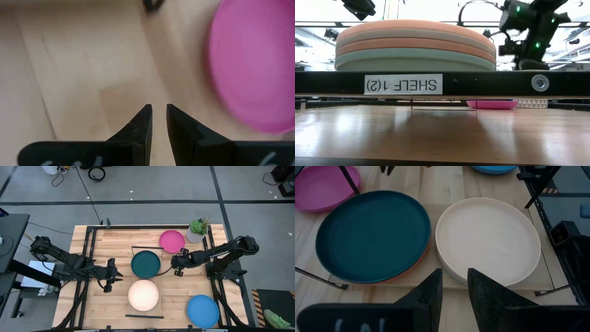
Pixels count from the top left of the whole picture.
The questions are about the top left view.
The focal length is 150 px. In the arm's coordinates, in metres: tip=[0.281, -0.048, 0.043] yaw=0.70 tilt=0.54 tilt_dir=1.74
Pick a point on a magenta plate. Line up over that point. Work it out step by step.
Magenta plate: at (251, 64)
Where the gripper would land: (142, 105)
Offset right in the image ≈ 0.166 m
Offset up in the image ≈ 0.058 m
Image right, in the arm's axes = (cos(yaw), sin(yaw)) = (cos(0.70), sin(0.70)) = (0.765, 0.644)
Image up, in the arm's axes = (-sin(yaw), cos(yaw)) = (-0.644, 0.765)
Move = offset right * image right + offset up * image up = 0.166 * (0.765, 0.644) + 0.058 * (-0.644, 0.765) = (0.090, 0.151) m
Goal = tip + move = (0.281, -0.048) + (0.090, 0.151) = (0.371, 0.103) m
Length of the move = sqrt(0.090^2 + 0.151^2) = 0.176 m
Lined up already (within 0.02 m)? 0.176 >= 0.02, so no
